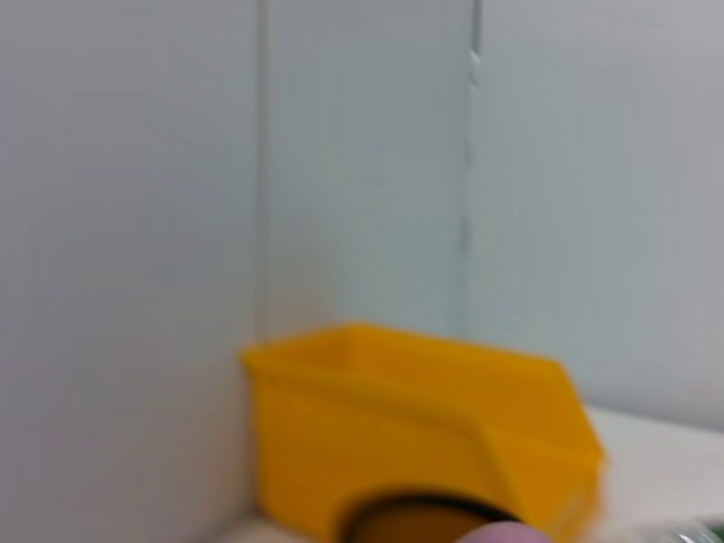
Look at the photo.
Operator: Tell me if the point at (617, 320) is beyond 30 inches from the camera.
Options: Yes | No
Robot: No
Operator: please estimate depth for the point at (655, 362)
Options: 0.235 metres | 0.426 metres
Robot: 0.426 metres
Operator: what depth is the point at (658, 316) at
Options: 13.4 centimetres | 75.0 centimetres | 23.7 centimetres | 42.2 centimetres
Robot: 42.2 centimetres
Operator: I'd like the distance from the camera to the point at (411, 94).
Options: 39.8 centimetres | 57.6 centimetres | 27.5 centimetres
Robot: 39.8 centimetres
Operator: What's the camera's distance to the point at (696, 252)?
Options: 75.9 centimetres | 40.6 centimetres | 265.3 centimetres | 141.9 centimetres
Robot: 40.6 centimetres
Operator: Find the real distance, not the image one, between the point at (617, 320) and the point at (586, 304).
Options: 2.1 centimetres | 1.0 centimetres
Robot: 2.1 centimetres
